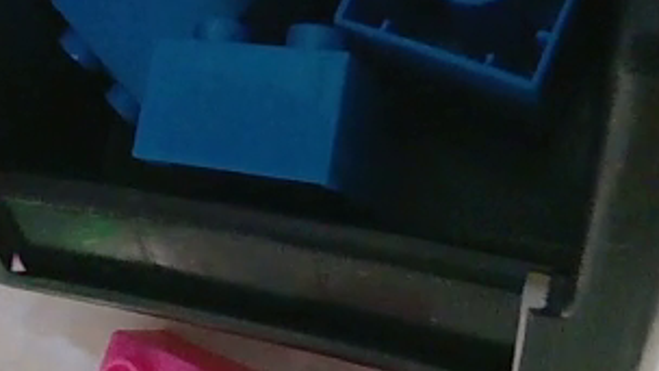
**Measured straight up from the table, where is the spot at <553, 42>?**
Roughly 4.7 centimeters

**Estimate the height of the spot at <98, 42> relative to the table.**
Roughly 3.6 centimeters

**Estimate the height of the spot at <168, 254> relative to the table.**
Roughly 4.1 centimeters

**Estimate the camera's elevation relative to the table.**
Roughly 16.5 centimeters

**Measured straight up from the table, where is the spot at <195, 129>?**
Roughly 5.0 centimeters

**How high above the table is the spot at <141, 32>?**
Roughly 3.7 centimeters

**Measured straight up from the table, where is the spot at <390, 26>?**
Roughly 4.4 centimeters

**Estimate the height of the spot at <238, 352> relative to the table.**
Roughly 0.0 centimeters

